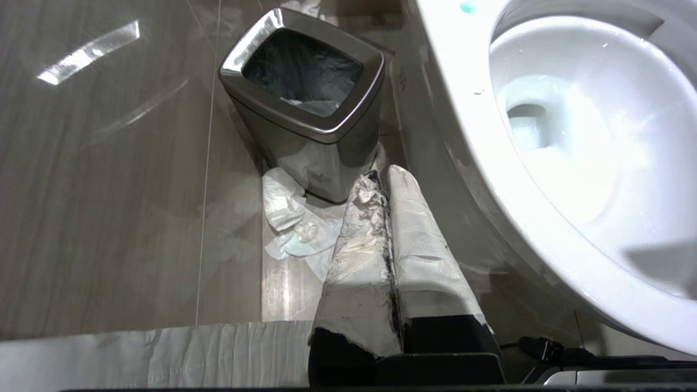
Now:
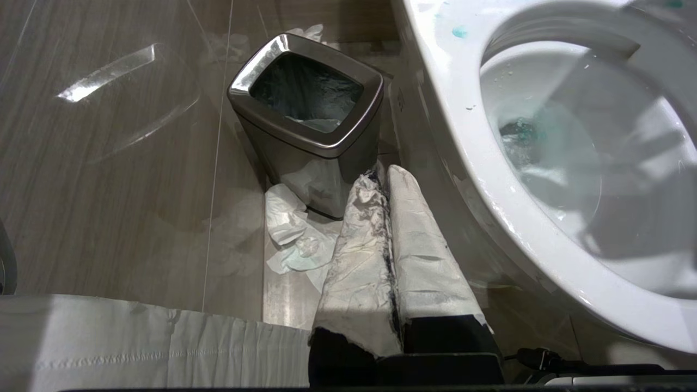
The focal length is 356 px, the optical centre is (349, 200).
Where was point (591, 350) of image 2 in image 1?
[592, 334]
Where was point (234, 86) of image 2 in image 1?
[225, 66]
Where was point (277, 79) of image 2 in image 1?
[272, 58]
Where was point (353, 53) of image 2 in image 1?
[352, 28]
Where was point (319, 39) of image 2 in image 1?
[316, 13]
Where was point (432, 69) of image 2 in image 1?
[438, 48]
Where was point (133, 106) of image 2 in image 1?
[112, 93]
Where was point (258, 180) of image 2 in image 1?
[254, 163]
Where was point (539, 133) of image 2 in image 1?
[551, 114]
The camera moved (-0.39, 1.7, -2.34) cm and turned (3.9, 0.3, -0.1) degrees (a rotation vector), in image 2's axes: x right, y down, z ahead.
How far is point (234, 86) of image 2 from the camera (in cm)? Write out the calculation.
In image 1: (225, 66)
Lens distortion: small
Without the rotation = (225, 66) rotated by (-3.9, -0.3, 0.1) degrees = (226, 93)
Shift in x = 226 - 234 = -8 px, too small to triangulate
Estimated depth ≈ 56.9 cm
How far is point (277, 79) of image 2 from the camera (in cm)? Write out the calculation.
In image 1: (272, 58)
Lens distortion: small
Without the rotation = (272, 58) rotated by (-3.9, -0.3, 0.1) degrees = (272, 85)
Shift in y = 85 - 79 = 6 px, too small to triangulate
Estimated depth ≈ 63.9 cm
